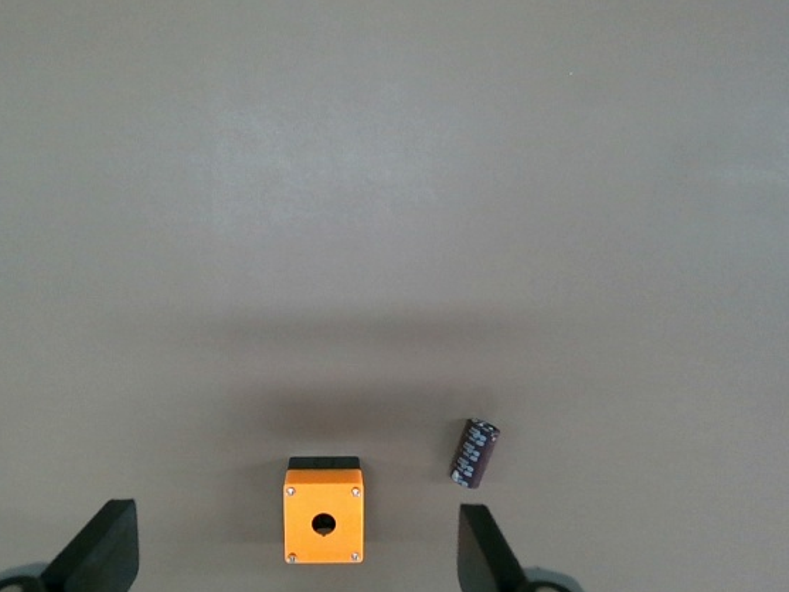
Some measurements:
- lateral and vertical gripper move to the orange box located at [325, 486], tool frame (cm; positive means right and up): [0.1, -13.2]
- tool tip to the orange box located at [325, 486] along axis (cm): 32.3
